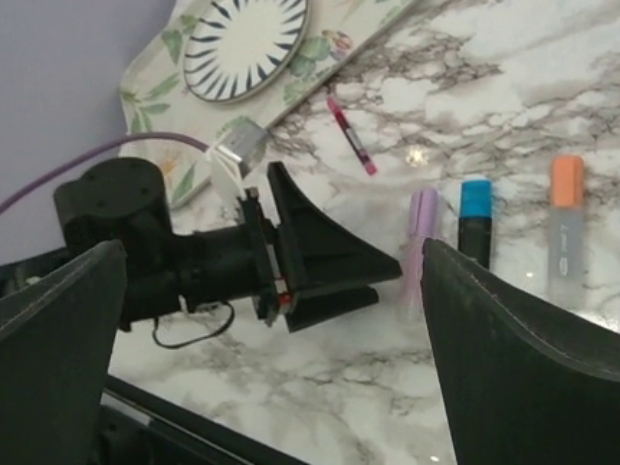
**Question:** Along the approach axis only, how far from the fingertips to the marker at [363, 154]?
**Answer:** I'd say 12.0 in.

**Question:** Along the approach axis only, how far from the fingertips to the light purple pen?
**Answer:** I'd say 8.7 in.

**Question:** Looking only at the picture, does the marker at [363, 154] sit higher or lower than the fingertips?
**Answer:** The marker at [363, 154] is higher in the picture.

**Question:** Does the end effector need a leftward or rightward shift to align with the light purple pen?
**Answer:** From what I can see, right.

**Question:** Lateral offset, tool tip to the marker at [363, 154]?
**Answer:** Best guess: 3.0 in right.

